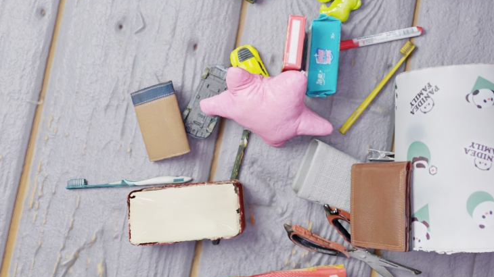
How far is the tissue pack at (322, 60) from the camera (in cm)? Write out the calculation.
Opposite edges: (326, 14), (321, 97)
True size ~ 13.1 cm
Apparent size = sqrt((326 - 321)**2 + (97 - 14)**2) = 83 px
Focal length ~ 620 px
Depth = focal length * true size / apparent size = 620 * 13.1 / 83 = 97.9 cm
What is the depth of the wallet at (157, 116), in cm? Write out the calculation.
Opposite edges: (150, 86), (171, 157)
True size ~ 11.4 cm
Apparent size = sqrt((171 - 150)**2 + (157 - 86)**2) = 74 px
Depth = focal length * true size / apparent size = 620 * 11.4 / 74 = 95.5 cm
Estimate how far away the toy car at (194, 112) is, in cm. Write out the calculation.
Opposite edges: (225, 67), (191, 136)
True size ~ 12.1 cm
Apparent size = sqrt((225 - 191)**2 + (136 - 67)**2) = 77 px
Depth = focal length * true size / apparent size = 620 * 12.1 / 77 = 97.4 cm
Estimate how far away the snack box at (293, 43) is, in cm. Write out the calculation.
Opposite edges: (297, 15), (291, 70)
True size ~ 8.4 cm
Apparent size = sqrt((297 - 291)**2 + (70 - 15)**2) = 55 px
Depth = focal length * true size / apparent size = 620 * 8.4 / 55 = 94.7 cm
